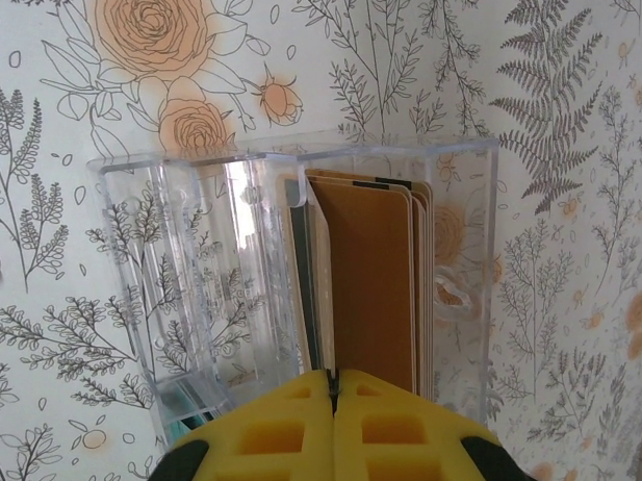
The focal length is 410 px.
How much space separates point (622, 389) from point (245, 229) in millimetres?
419

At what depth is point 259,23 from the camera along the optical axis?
164mm

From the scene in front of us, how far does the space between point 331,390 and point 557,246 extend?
26.7 cm

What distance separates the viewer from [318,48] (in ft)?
0.58

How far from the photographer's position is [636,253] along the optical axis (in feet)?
1.11

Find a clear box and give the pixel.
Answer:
(200,258)

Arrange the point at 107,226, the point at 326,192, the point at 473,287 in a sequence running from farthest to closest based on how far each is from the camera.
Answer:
1. the point at 473,287
2. the point at 107,226
3. the point at 326,192

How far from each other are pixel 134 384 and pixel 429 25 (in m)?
0.22

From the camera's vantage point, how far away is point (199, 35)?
6.14 inches

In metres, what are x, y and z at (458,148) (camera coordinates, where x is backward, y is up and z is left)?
(-0.221, 0.050, -0.075)

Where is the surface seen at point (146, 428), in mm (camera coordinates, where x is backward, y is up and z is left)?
(-187, -86, 80)

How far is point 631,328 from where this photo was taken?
1.201 ft

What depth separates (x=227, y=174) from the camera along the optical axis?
0.568 ft

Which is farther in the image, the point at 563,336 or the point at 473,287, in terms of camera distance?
the point at 563,336

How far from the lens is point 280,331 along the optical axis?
20.3cm

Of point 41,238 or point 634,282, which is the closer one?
point 41,238

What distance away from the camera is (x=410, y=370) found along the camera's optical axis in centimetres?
11.4

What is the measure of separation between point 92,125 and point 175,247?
0.06 meters
